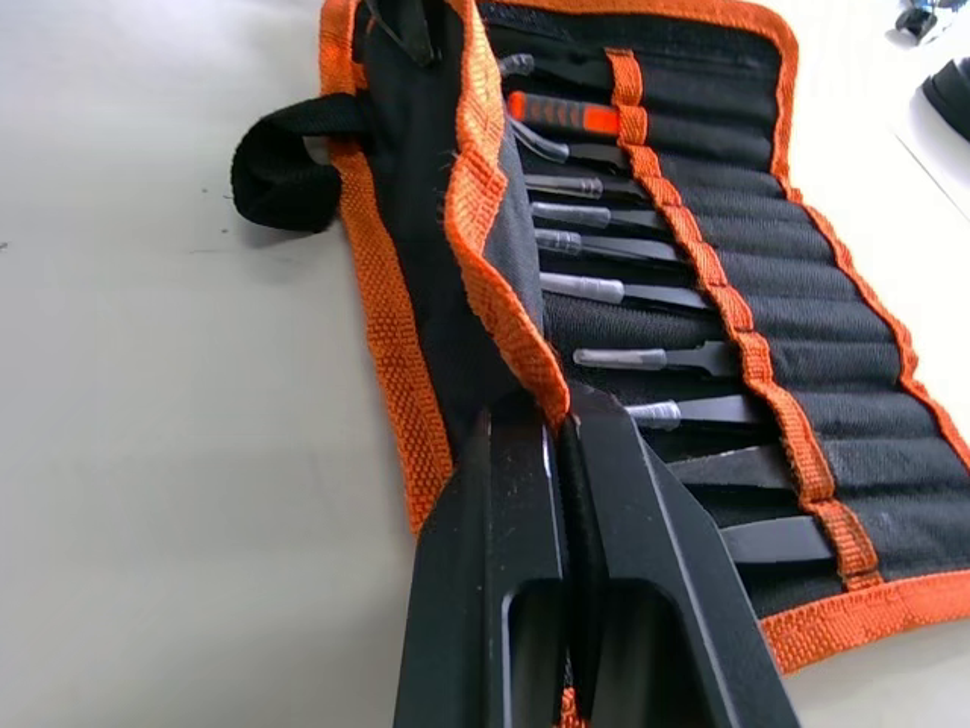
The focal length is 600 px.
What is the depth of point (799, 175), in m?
0.232
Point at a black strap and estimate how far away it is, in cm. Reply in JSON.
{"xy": [284, 190], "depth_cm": 13.2}
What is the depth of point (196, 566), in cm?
9.5
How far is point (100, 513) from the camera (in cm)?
9.6
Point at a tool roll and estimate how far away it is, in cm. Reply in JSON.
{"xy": [553, 173], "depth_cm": 17.8}
